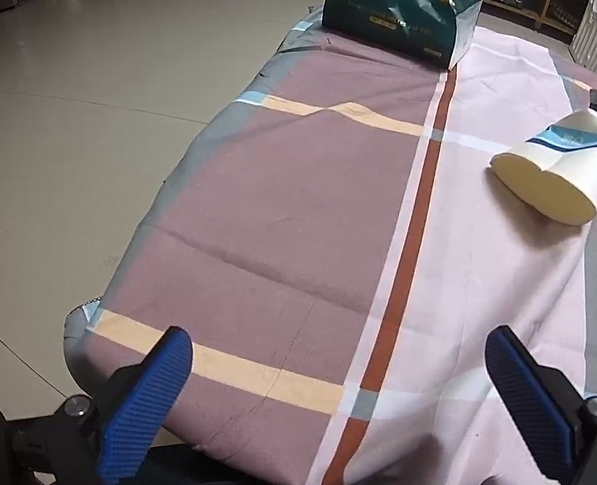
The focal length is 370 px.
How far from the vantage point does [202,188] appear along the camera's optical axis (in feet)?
0.754

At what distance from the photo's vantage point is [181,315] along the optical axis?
0.183 metres

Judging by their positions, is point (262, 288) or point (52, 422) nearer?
point (52, 422)

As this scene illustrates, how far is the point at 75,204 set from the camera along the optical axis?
92.3cm

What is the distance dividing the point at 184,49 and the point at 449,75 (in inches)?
55.79

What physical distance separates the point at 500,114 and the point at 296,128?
18.7 cm

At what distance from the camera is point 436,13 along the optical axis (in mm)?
292

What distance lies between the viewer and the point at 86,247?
2.766ft

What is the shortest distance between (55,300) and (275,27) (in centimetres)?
140.3

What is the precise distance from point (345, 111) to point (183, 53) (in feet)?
4.560

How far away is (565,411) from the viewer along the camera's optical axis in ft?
0.199

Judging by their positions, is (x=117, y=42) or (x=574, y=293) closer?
(x=574, y=293)

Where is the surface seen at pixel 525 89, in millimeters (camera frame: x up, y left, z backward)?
(162, -237, -313)

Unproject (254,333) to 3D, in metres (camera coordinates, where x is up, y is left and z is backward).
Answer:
(-0.045, 0.022, -0.178)

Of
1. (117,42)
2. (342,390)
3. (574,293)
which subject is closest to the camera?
(342,390)

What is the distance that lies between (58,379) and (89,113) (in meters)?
0.958

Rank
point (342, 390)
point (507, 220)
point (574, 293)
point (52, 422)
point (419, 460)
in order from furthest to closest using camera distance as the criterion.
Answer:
point (507, 220) > point (574, 293) > point (342, 390) > point (419, 460) > point (52, 422)

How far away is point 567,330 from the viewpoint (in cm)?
16.8

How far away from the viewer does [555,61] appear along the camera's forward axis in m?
0.373

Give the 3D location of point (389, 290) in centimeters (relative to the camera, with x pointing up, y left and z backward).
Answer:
(-2.5, -4.7, -19.1)

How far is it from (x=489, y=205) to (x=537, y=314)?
0.308ft

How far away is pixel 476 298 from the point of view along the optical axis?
185 mm

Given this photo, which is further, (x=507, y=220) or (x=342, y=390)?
(x=507, y=220)
